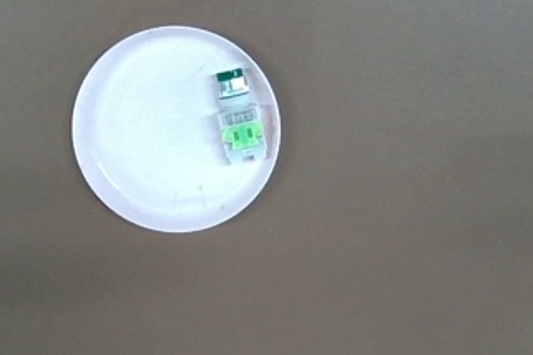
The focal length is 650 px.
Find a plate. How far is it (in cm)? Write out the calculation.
Pixel: (146, 136)
Edge pixels: (72, 129), (279, 129)
Apparent size = 279 − 72 = 207 px
Real size ≈ 18.7 cm
Depth = focal length × real size / apparent size = 650 × 18.7 / 207 = 58.7 cm
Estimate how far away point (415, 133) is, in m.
0.590
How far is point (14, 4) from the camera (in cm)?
57.1
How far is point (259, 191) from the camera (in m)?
0.594
